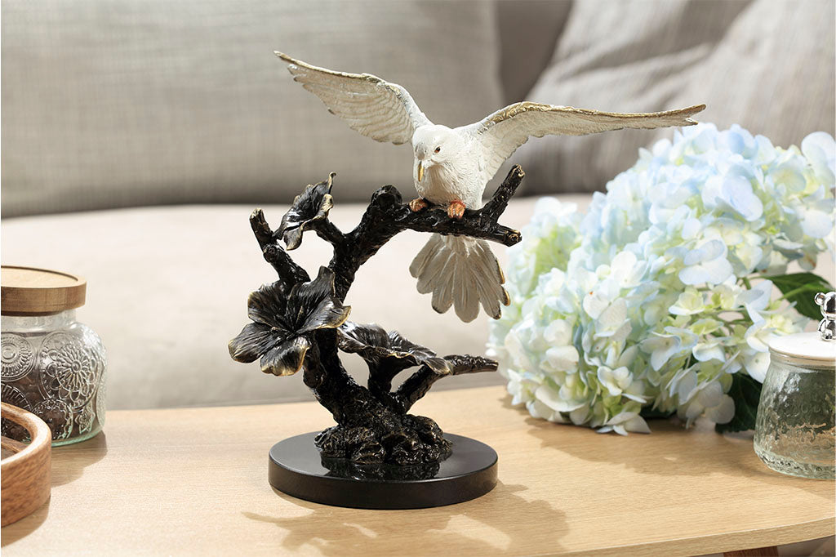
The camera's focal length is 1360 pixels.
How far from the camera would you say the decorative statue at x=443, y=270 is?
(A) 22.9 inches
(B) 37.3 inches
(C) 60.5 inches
B
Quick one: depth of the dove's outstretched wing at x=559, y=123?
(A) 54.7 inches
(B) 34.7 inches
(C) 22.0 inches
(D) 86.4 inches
B
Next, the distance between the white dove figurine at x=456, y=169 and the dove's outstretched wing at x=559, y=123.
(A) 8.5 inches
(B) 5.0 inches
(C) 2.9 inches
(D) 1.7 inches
C
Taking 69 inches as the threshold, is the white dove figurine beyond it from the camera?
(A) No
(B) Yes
A
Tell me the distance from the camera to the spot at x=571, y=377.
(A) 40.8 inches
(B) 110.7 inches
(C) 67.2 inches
A
